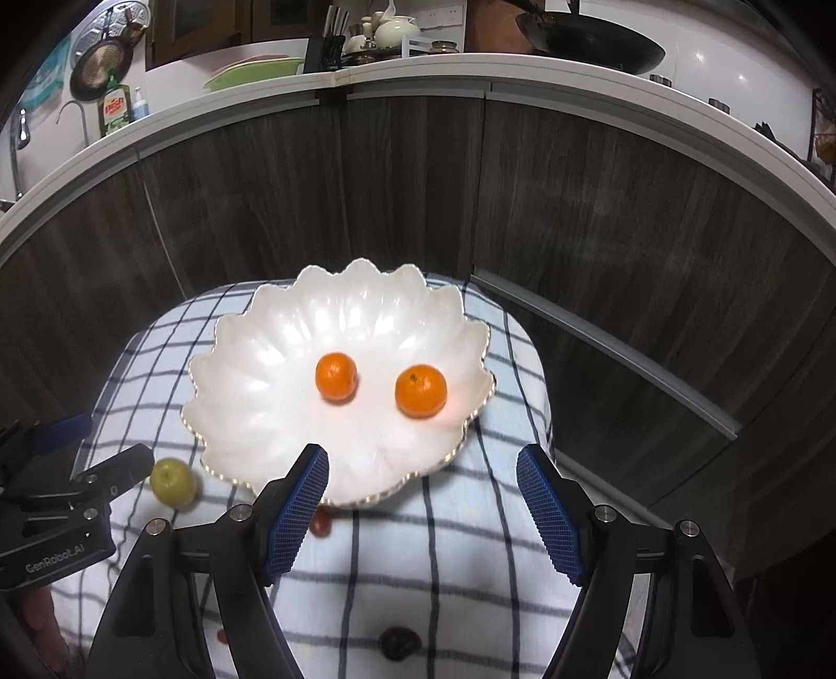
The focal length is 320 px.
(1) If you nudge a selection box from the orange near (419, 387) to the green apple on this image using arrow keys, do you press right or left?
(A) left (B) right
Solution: (A)
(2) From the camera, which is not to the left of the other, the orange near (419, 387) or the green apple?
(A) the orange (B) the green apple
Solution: (A)
